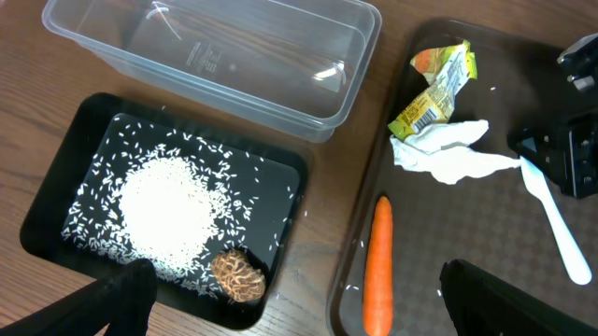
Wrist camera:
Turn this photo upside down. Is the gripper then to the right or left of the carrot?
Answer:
right
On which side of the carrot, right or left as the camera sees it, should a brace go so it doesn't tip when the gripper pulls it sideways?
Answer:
left
